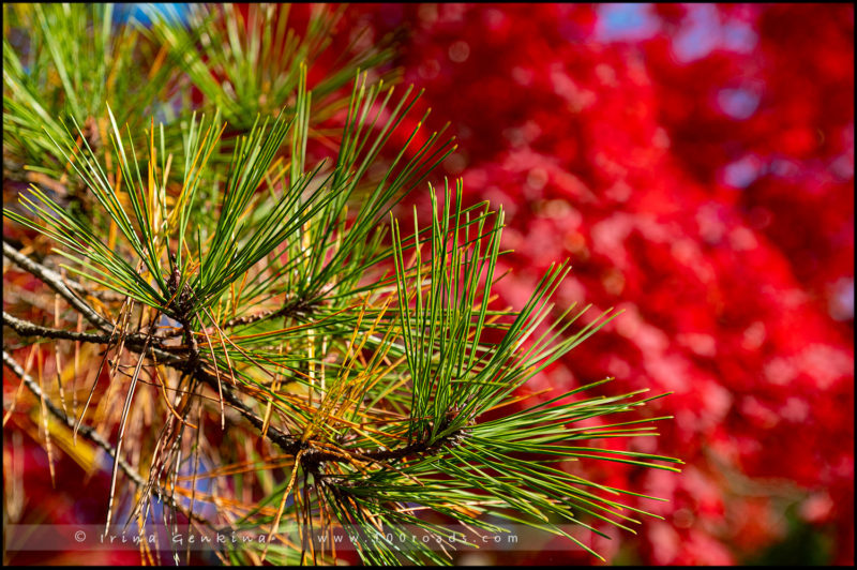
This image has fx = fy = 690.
the yellow pine needle at 45,421 distance to camera: 14 in
pixel 179,306 depth (from camera): 11 in
depth to pixel 490,434: 11 in
pixel 304,306 depth value: 14 in
